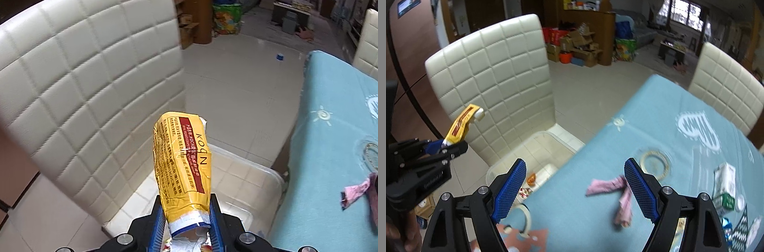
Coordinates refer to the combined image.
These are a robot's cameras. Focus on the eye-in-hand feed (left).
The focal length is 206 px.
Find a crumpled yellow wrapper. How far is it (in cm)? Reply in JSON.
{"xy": [182, 169], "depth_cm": 10.9}
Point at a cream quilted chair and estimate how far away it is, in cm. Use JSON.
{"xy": [79, 68], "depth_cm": 26.5}
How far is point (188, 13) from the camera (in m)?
1.79
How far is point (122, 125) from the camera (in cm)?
39.6
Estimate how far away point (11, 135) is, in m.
0.20
